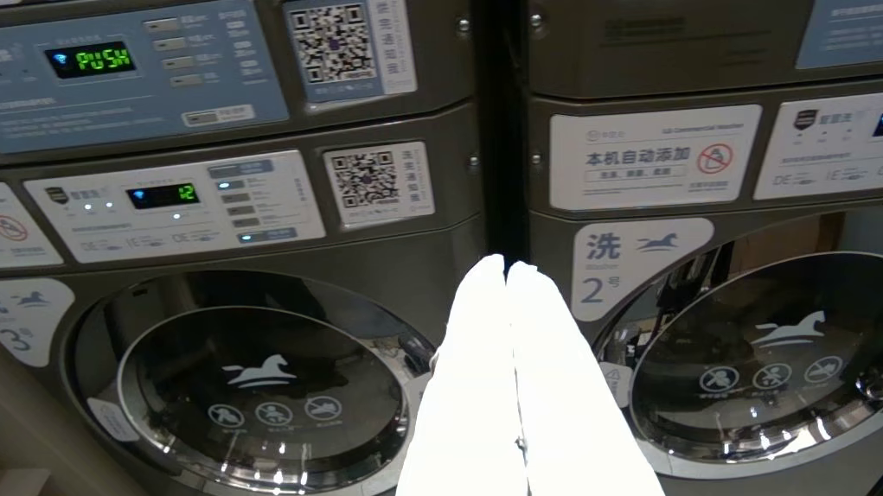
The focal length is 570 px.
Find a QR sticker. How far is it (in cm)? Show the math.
Pixel: (378, 174)
Endpoints: (333, 190), (428, 176)
Span in pixels = sqrt((428 - 333)^2 + (190 - 176)^2) = 96 px
True span ≈ 9.9 cm
Depth = focal length * true span / span in pixels = 570 * 9.9 / 96 = 58.8 cm
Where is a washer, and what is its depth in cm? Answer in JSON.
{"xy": [770, 232], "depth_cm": 63.5}
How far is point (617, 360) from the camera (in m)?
0.785
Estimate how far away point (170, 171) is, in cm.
55.6
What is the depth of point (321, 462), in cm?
95.6
